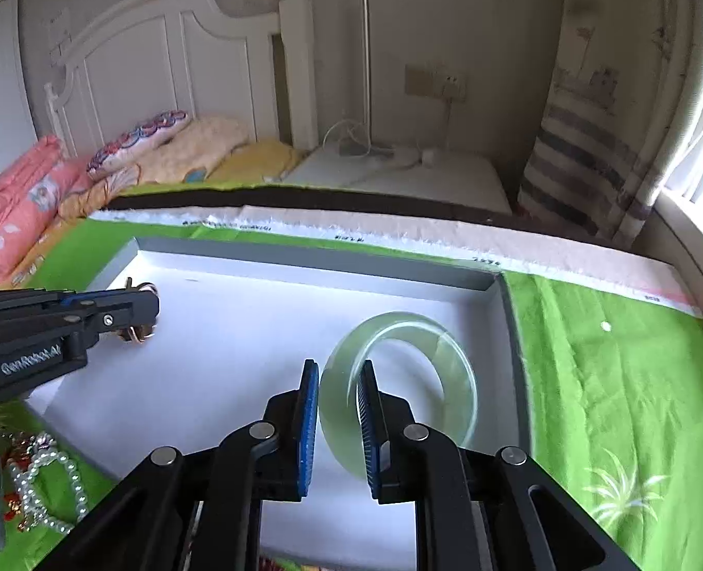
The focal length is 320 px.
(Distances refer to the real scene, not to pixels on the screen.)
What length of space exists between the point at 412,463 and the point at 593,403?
160 mm

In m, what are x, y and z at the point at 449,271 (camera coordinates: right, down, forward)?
(0.062, -0.009, 0.195)

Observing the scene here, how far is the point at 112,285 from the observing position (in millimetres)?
202

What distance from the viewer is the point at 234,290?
215 mm

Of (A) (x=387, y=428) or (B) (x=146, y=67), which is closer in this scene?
(A) (x=387, y=428)

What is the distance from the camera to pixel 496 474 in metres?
0.063

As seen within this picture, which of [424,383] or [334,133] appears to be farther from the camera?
[334,133]

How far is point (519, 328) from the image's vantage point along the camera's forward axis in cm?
15.2

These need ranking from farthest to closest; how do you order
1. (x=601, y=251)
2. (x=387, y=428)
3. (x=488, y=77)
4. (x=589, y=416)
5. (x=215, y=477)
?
(x=488, y=77) → (x=601, y=251) → (x=589, y=416) → (x=387, y=428) → (x=215, y=477)

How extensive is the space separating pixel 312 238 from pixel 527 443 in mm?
220

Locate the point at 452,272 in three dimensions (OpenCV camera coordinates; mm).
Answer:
(64, -8, 195)

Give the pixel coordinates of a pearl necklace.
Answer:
(50, 477)

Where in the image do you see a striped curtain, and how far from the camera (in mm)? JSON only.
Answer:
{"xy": [586, 158], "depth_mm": 453}

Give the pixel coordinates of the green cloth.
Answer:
[617, 391]

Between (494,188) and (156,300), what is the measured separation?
0.727 meters

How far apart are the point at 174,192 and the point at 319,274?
0.272 metres

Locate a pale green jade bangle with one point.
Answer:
(437, 343)

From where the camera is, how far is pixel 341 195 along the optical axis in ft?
1.060

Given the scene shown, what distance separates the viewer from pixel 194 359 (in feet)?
0.566

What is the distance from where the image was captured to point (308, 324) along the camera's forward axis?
0.635 feet

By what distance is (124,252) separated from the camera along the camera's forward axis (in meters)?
0.214
